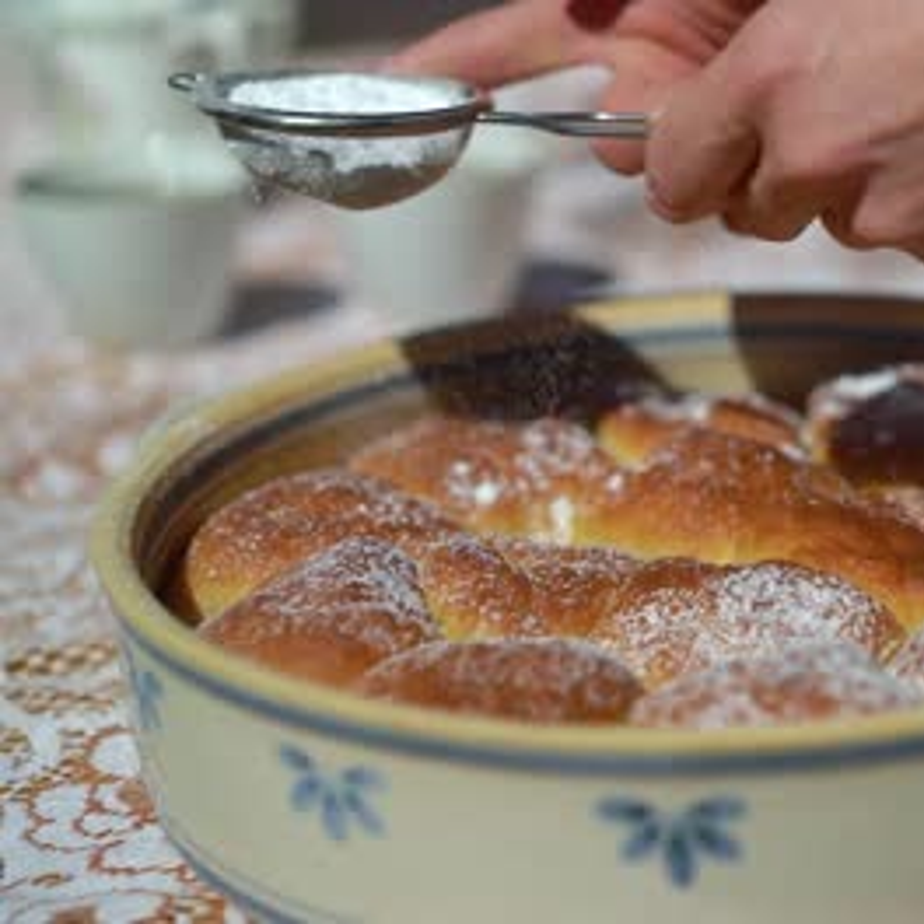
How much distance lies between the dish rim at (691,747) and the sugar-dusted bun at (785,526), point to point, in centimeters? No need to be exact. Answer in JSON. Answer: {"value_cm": 17}
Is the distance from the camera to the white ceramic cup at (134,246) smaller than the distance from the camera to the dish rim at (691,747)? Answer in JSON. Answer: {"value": false}
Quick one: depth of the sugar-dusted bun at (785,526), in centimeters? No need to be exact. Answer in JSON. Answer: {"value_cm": 71}
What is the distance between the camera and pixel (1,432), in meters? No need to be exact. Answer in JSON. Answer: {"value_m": 0.93}
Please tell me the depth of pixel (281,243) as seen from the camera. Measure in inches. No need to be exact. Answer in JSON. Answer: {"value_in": 45}
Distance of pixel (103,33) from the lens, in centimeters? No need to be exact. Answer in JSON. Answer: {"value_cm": 105}
